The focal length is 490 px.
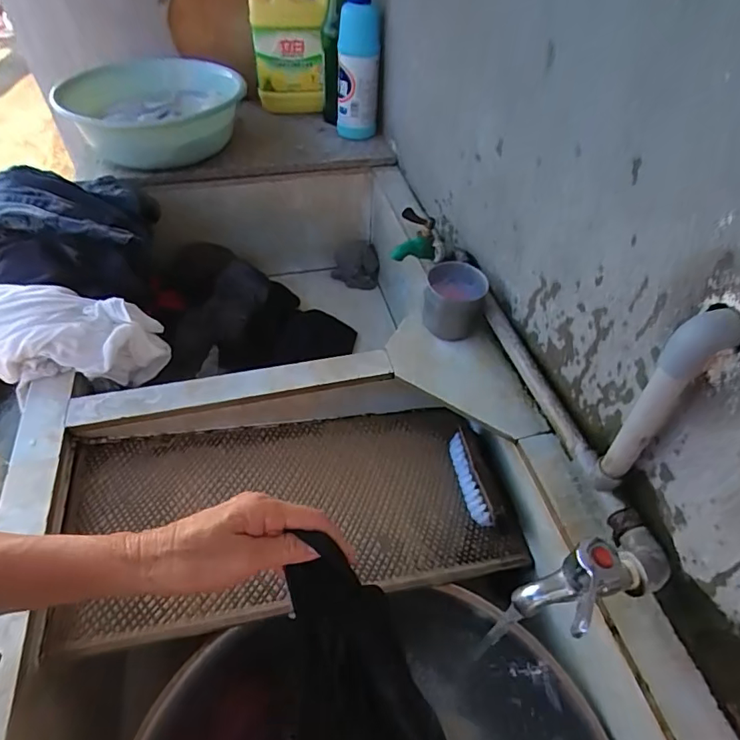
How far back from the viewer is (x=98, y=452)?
50.7 centimetres

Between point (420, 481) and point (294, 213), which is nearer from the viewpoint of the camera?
point (420, 481)

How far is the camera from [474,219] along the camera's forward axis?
2.013ft

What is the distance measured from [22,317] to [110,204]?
0.22 meters

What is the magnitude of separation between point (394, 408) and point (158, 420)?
0.874 ft

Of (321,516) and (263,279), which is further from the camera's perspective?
(263,279)

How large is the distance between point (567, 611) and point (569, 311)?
289 millimetres

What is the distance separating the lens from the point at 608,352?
40.9 cm

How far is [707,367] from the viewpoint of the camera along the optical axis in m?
0.32

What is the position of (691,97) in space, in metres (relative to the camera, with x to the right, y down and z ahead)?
(0.188, -0.160, 0.289)

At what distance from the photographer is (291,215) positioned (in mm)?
875

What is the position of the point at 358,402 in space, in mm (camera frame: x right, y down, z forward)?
(-14, 39, 576)

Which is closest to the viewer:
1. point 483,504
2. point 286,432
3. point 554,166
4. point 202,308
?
point 554,166

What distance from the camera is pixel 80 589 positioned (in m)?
0.30

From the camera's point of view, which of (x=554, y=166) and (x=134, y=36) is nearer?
(x=554, y=166)

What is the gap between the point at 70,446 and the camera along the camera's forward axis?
1.638 ft

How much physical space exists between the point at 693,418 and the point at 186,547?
34.5 cm

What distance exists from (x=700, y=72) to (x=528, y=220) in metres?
0.22

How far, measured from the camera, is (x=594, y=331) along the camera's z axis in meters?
0.42

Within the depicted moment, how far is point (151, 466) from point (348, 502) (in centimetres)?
20.5

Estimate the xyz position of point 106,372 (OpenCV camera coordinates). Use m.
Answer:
(-0.287, 0.003, 0.536)

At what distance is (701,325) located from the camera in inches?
11.78

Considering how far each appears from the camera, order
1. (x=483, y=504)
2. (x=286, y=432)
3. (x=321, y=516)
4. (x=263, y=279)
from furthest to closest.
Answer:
1. (x=263, y=279)
2. (x=286, y=432)
3. (x=483, y=504)
4. (x=321, y=516)
